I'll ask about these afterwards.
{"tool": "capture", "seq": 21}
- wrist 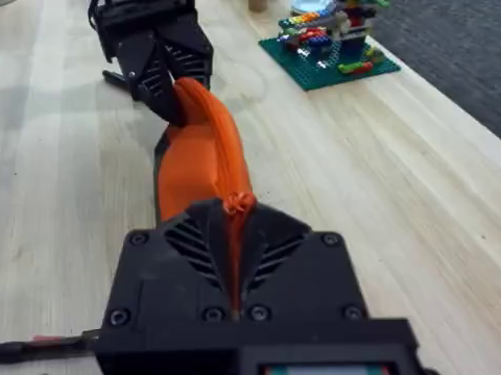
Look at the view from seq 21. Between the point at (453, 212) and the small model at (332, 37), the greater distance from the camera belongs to the small model at (332, 37).
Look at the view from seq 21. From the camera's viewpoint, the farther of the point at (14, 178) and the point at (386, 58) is the point at (386, 58).
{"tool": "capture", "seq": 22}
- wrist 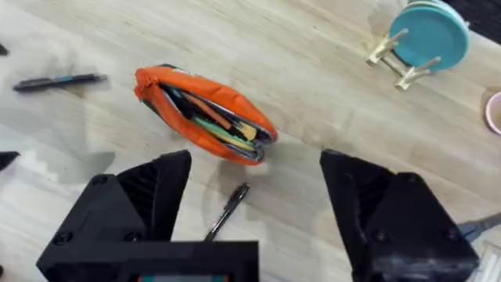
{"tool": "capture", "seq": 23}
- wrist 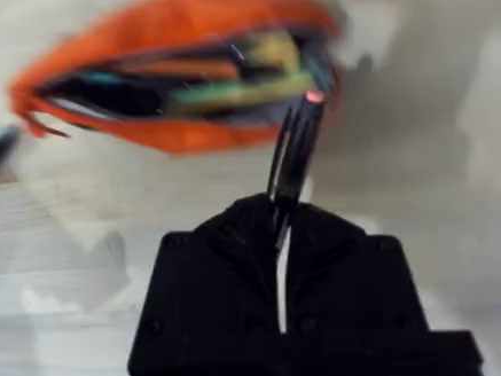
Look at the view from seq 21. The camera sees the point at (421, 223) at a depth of 37 centimetres.
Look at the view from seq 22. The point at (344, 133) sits 49 centimetres from the camera.
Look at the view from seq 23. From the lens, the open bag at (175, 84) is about 29 centimetres away.
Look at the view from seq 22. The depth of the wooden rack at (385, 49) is 48 centimetres.
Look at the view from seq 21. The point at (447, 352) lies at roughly 28 centimetres from the camera.
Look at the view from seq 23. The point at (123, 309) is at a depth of 42 centimetres.
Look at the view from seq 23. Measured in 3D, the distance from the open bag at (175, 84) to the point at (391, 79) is 15 centimetres.
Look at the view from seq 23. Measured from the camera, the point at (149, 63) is 28 centimetres away.
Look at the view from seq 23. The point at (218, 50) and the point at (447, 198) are 20 centimetres apart.
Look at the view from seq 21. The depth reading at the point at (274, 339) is 10 centimetres.
